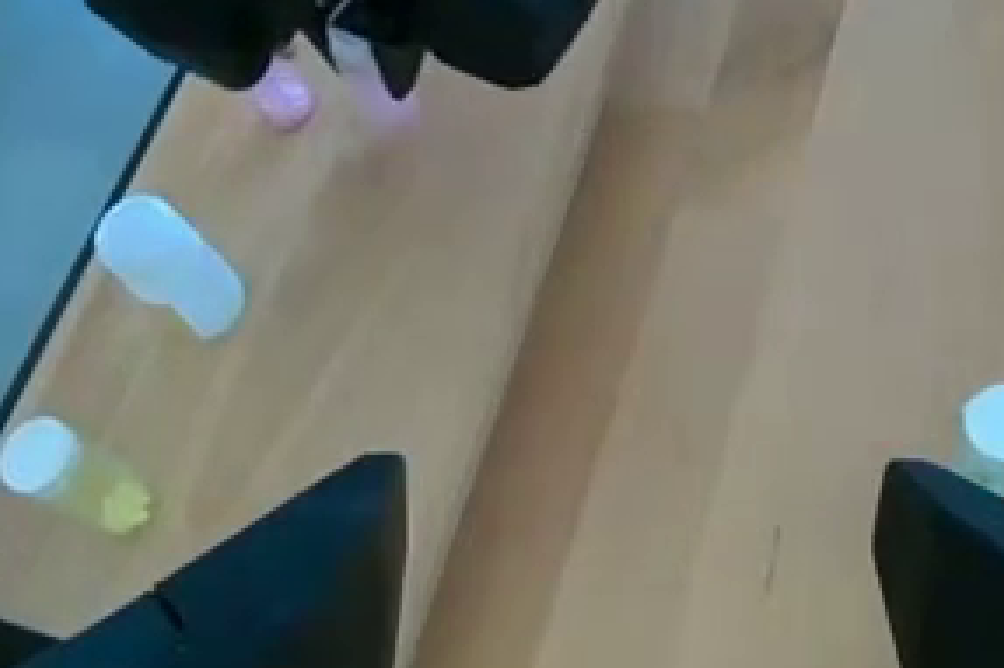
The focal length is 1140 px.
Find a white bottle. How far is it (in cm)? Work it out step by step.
Location: (155, 250)
Endpoints: (139, 300), (201, 238)
Apparent span = sqrt((201 - 139)^2 + (300 - 238)^2) = 88 px
Actual span: about 3.2 cm
Distance = focal length * actual span / apparent span = 1140 * 3.2 / 88 = 41.5 cm
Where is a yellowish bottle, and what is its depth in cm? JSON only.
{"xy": [61, 470], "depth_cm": 37.5}
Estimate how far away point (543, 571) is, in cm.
43.3
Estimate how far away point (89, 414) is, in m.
0.450
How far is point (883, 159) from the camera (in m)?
0.478
